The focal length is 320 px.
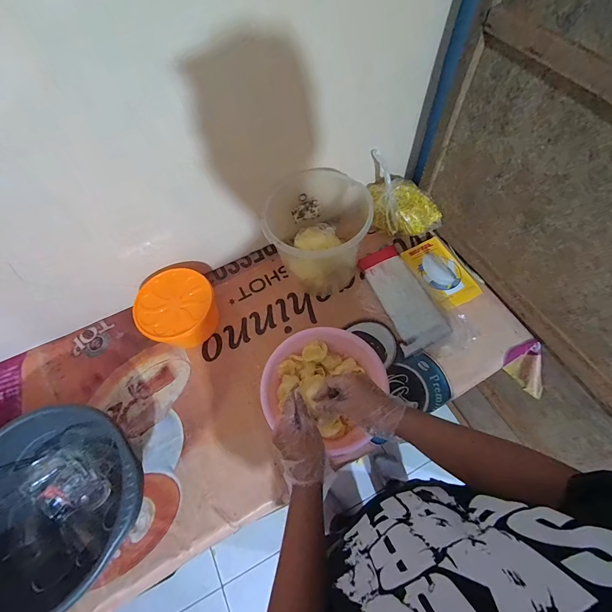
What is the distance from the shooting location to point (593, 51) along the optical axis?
461mm

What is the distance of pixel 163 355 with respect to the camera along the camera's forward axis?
0.867m

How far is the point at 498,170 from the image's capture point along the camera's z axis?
2.289 feet

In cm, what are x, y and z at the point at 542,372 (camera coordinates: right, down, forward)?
(60.3, 17.0, 82.4)

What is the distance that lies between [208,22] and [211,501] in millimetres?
975

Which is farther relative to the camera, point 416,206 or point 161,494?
point 416,206

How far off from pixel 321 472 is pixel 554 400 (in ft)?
2.344

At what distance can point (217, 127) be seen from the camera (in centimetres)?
67.1

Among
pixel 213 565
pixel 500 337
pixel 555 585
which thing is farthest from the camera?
pixel 213 565

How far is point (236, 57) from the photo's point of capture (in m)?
0.600

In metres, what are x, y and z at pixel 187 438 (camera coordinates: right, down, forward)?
(-0.279, 0.312, 0.761)

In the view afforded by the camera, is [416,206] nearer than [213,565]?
Yes

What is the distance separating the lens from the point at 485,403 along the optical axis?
3.785ft

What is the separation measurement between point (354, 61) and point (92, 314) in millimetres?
916

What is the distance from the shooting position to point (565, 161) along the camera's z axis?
1.859ft

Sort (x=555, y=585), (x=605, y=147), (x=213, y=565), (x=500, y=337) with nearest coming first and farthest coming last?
(x=555, y=585) → (x=605, y=147) → (x=500, y=337) → (x=213, y=565)

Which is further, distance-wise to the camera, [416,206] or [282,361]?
[416,206]

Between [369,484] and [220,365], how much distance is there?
905mm

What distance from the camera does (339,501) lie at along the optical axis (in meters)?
1.296

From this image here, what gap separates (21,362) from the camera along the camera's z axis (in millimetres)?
872

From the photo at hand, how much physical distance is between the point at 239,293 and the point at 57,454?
539mm

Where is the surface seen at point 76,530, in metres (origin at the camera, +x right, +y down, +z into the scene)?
(-0.458, 0.447, 0.643)

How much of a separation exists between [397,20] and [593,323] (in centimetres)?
75.3
